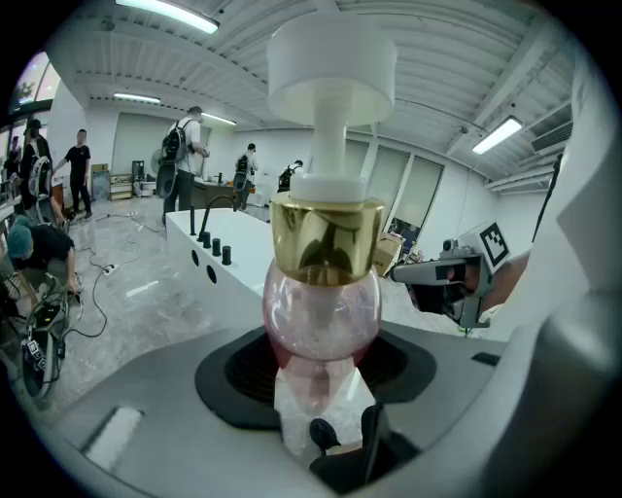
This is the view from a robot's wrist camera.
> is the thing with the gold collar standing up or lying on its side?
it's standing upright.
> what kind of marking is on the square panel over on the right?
it has a black and white square marker pattern, like a fiducial tag.
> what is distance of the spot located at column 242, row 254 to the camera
Approximately 0.78 metres.
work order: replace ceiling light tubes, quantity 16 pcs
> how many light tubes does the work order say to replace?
16 pcs
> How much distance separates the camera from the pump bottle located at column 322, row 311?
Approximately 0.06 metres.
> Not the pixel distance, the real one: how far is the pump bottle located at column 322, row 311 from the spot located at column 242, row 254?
Approximately 0.83 metres.
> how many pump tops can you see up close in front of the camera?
there's just one.
